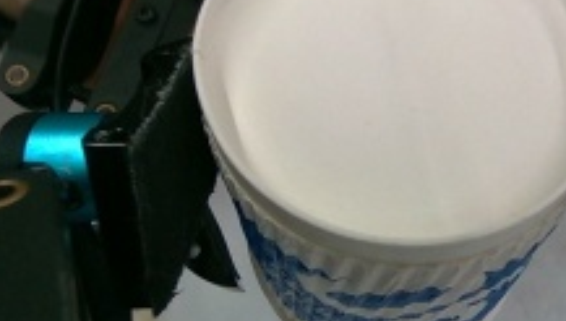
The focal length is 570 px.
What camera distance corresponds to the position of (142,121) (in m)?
0.077

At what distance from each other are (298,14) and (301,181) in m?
0.026

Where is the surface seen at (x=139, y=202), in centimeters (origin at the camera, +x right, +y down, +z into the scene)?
(-1.8, 0.5, 7.7)

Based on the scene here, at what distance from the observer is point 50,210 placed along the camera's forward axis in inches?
2.74

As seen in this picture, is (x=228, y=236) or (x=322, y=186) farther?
(x=228, y=236)

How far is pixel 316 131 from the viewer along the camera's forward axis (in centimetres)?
8.0

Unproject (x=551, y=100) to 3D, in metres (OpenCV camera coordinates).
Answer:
(0.038, -0.008, 0.077)

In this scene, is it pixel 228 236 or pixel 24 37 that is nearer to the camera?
pixel 24 37

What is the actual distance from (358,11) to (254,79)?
1.9 cm

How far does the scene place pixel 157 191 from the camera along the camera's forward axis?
0.081 metres

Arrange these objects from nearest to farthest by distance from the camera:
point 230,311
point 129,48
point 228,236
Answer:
point 129,48 → point 230,311 → point 228,236

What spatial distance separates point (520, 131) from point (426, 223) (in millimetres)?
19

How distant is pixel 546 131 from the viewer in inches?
2.98

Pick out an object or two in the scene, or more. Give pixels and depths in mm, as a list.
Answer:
- cup (402, 131): 78 mm

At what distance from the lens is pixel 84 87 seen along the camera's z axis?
0.144 meters

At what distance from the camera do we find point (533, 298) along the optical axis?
21.7cm

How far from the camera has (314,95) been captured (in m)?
0.081

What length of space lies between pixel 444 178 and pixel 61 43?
0.319 feet
